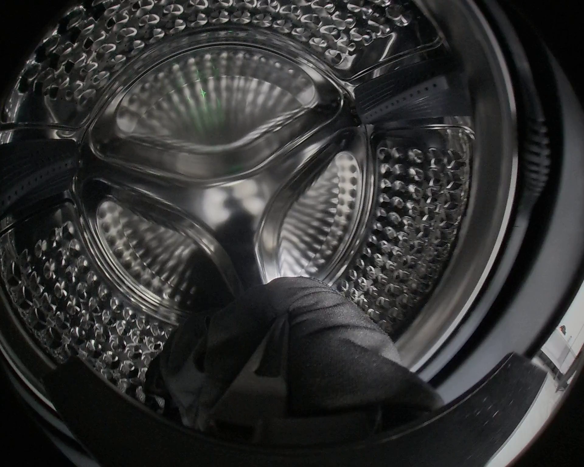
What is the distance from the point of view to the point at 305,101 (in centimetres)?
18.3

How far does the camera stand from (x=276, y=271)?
24.0cm

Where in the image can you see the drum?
[420, 200]

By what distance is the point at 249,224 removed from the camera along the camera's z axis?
200 mm

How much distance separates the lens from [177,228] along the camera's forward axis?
178 millimetres

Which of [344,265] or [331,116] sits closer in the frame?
[331,116]

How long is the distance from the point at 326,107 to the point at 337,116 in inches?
0.93

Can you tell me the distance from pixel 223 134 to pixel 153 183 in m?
0.107

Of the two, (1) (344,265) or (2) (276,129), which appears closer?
(2) (276,129)

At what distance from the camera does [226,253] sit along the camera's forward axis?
8.00 inches

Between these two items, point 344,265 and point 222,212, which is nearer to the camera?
point 222,212

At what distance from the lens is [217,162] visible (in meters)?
0.166

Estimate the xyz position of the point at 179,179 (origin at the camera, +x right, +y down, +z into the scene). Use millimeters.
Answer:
(-135, -66, 162)

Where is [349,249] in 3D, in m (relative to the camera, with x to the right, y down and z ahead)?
(0.115, 0.031, 0.299)

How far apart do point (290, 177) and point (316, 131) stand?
0.266 ft

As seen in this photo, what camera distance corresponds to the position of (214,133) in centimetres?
15.6

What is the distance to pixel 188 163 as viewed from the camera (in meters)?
0.159

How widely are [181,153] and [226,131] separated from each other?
2.38 inches
